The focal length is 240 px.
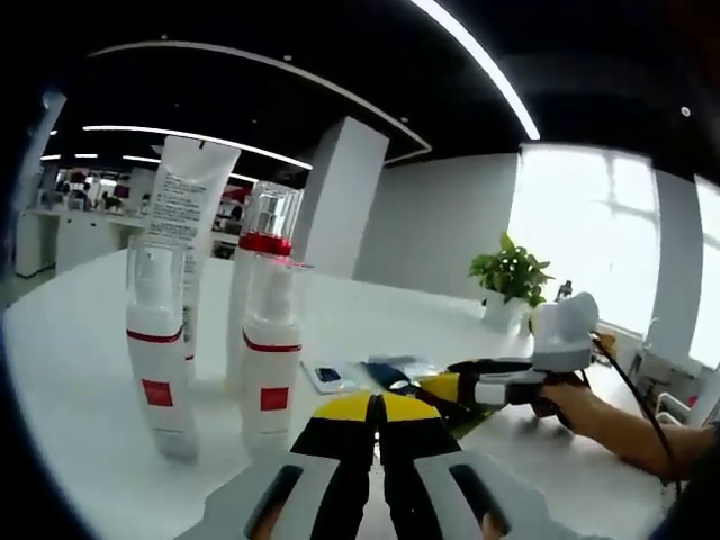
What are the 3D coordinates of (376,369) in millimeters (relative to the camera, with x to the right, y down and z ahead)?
(6, 102, 274)

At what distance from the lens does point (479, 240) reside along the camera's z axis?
241.0 cm

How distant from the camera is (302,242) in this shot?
2.70 meters

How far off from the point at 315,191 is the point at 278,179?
237.3 cm

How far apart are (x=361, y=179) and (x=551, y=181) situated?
2234 millimetres

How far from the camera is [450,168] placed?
2.80m

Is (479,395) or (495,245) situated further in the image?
(495,245)

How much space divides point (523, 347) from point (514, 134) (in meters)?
2.78

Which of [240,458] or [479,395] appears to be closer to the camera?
[240,458]

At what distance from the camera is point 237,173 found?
12.546 feet

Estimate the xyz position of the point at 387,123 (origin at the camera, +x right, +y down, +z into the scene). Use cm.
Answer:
(21.3, -216.1, 266.5)

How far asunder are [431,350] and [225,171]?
0.39m

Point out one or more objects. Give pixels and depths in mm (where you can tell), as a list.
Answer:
- potted plant [509, 282]: 838 mm
- white counter [68, 370]

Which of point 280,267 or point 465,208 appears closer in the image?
point 280,267

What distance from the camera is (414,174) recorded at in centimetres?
326.9

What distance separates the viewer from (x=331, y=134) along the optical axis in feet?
8.66

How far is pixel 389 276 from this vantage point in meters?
3.37

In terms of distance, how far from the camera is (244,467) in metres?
0.10
